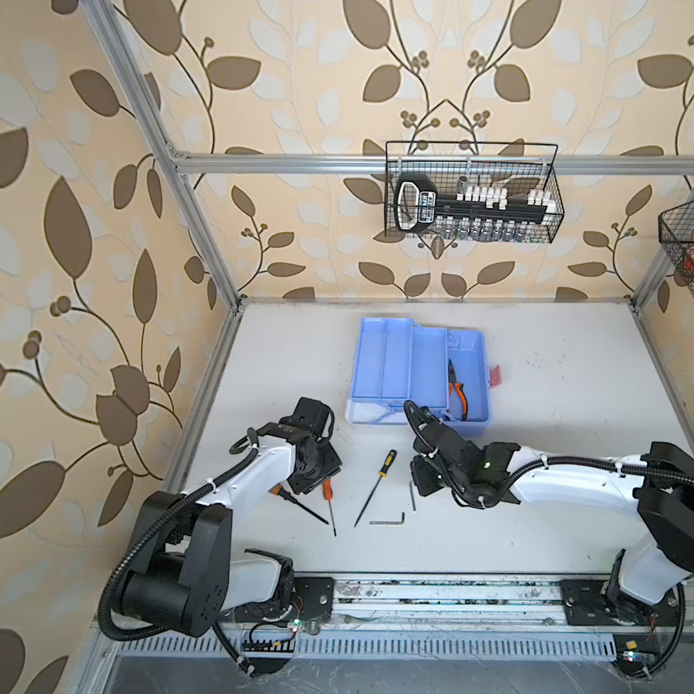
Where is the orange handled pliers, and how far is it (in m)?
(453, 386), 1.032 m
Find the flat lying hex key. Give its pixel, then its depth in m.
(401, 522), 0.842 m
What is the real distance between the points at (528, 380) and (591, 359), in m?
0.18
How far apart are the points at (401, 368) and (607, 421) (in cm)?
49.4
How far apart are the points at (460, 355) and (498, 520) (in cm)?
41.2
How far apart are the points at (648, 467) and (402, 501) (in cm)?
51.2
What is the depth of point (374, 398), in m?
0.89
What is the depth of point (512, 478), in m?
0.58
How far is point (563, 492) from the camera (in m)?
0.53
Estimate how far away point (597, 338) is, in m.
1.15
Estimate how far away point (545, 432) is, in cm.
97.0
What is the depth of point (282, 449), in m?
0.60
